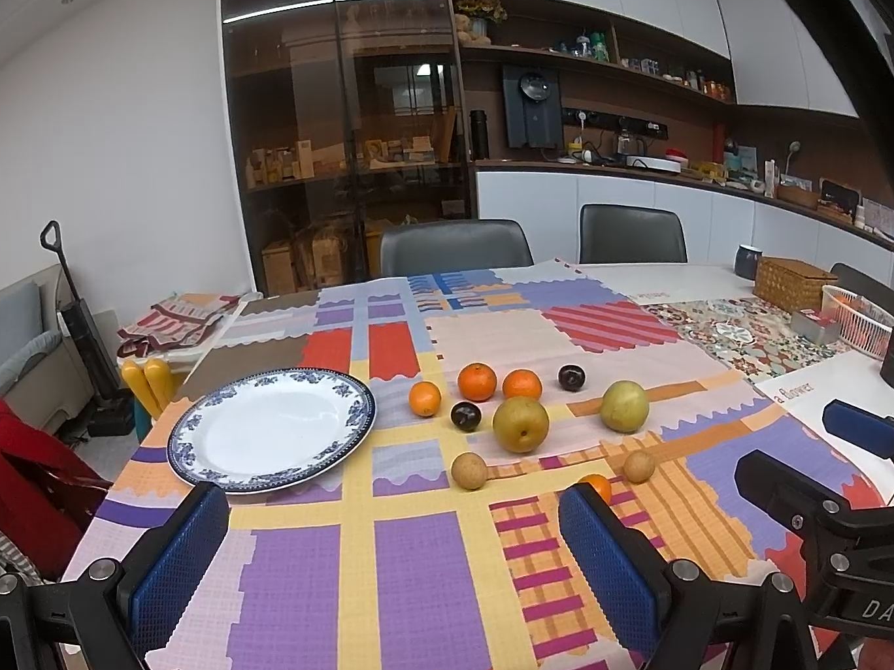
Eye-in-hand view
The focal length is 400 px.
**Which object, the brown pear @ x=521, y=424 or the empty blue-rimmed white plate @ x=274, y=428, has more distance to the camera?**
The empty blue-rimmed white plate.

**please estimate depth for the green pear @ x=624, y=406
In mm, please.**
319 millimetres.

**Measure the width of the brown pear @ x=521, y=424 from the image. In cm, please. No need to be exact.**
5 centimetres.

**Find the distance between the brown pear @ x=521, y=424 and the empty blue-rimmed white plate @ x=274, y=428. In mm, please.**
238 millimetres.

